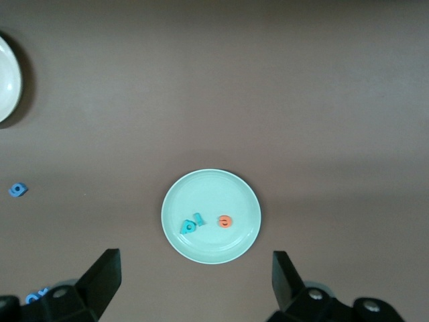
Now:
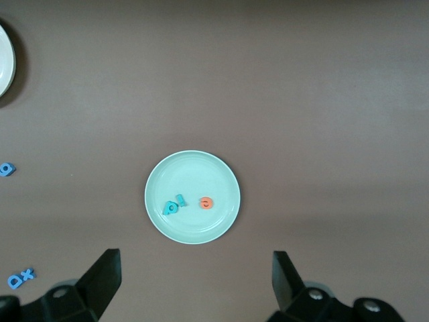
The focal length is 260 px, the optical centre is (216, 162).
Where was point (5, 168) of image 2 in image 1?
[17, 188]
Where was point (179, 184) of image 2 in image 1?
[197, 203]
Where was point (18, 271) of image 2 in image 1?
[36, 290]
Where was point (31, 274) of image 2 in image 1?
hidden
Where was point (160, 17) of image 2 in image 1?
[172, 26]
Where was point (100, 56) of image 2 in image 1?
[109, 70]
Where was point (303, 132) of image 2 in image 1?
[327, 146]
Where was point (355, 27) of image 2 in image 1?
[385, 31]
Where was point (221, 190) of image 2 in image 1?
[241, 208]
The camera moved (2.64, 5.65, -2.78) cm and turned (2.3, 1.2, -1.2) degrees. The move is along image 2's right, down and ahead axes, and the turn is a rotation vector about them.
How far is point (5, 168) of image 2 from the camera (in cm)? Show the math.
In image 1: (17, 188)
Lens distortion: small
With the camera's turn undone = (17, 188) rotated by (-2.3, -1.2, 1.2) degrees = (7, 195)
Parallax in y = 195 - 168 = 27 px
Pixels from centre = 195 - 162 = 33 px
Depth = (focal length * move down - pixels from centre * move ahead) / parallax = (260 * 5.65 - 33 * (-2.78)) / 27 = (1469 - (-91.74)) / 27 = 1560.74 / 27 = 57.8 cm
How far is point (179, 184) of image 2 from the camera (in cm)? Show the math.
In image 1: (197, 203)
Lens distortion: small
With the camera's turn undone = (197, 203) rotated by (-2.3, -1.2, 1.2) degrees = (190, 213)
Parallax in y = 213 - 184 = 29 px
Pixels from centre = 213 - 162 = 51 px
Depth = (focal length * move down - pixels from centre * move ahead) / parallax = (260 * 5.65 - 51 * (-2.78)) / 29 = (1469 - (-141.78)) / 29 = 1610.78 / 29 = 55.5 cm
